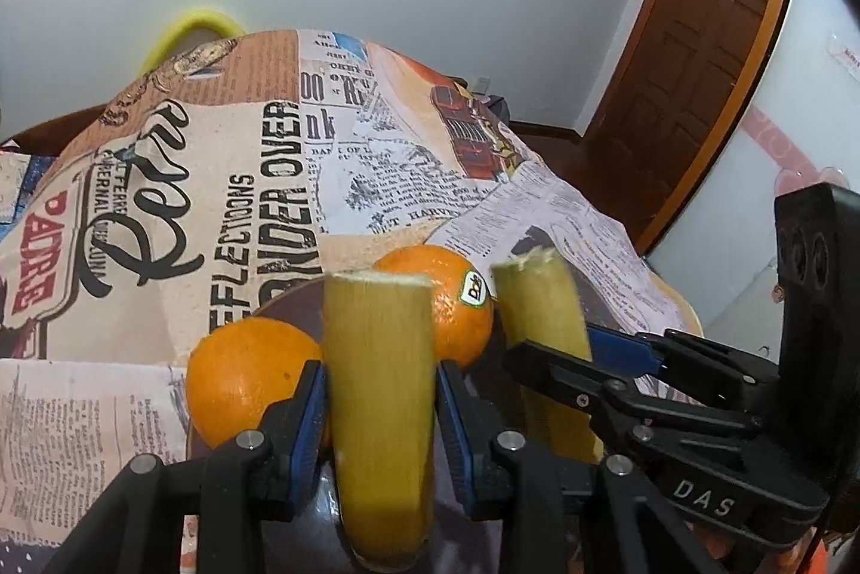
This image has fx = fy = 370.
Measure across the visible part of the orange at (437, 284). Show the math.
True size ≈ 5.7 cm
Opposite edges: (410, 246), (483, 350)
Size in the image = √((483 - 410)² + (350 - 246)²) = 127 px
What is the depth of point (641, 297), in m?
0.283
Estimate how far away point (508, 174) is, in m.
0.364
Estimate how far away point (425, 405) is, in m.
0.107
